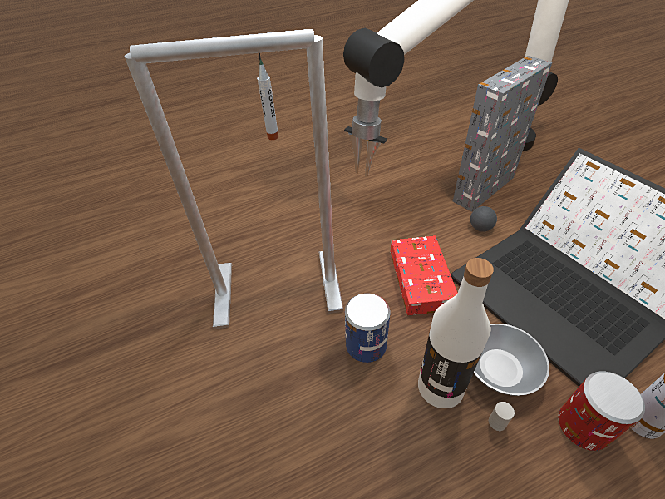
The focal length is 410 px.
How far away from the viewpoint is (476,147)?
2.905 feet

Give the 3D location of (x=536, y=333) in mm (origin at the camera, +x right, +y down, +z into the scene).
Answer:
(365, 151, 742)

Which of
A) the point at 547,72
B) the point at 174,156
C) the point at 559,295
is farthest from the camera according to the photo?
the point at 547,72

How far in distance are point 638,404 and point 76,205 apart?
1.227 metres

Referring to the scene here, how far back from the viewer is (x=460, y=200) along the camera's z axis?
0.997 meters

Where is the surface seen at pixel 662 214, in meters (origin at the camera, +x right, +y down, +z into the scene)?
(0.596, -0.064, 0.750)

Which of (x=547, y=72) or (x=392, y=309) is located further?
(x=547, y=72)

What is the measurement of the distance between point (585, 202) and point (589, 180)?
0.044m

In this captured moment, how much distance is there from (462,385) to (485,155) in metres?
0.498

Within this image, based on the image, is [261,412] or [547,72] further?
[547,72]

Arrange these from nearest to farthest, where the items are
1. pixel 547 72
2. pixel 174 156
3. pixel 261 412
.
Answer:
pixel 174 156, pixel 261 412, pixel 547 72

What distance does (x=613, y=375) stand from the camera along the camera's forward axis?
1.905 ft

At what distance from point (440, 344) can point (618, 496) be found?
331 mm

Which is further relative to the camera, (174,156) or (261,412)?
(261,412)

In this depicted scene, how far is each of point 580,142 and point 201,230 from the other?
107.3 cm

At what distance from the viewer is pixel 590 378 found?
22.78 inches

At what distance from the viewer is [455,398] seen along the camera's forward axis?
2.121ft

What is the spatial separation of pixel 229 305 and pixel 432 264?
413 mm

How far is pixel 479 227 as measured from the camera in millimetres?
917

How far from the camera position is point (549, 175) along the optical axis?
107.8cm

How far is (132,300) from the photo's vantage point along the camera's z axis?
847 mm

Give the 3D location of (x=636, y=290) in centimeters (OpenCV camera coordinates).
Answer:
(56.7, 7.7, 77.4)

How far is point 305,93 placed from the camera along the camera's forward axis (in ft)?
4.765
